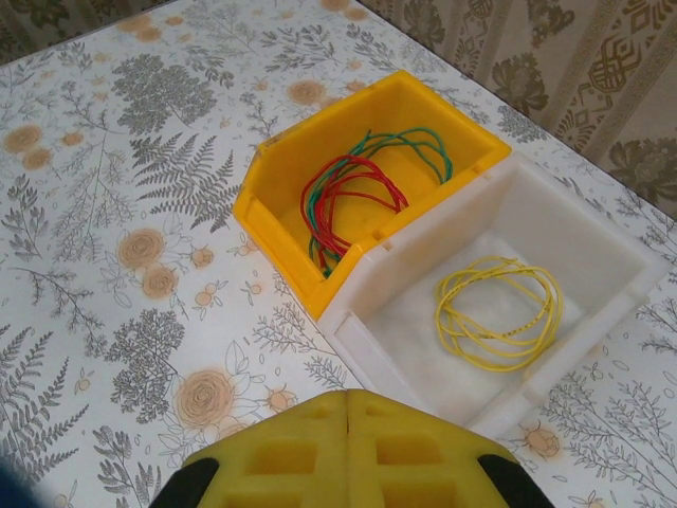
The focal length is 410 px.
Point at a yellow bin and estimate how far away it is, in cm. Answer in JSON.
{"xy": [398, 103], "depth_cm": 34.8}
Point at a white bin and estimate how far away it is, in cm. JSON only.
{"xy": [513, 212], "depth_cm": 31.0}
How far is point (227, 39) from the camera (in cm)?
51.0
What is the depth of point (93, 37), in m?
0.526
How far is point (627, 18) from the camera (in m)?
0.302
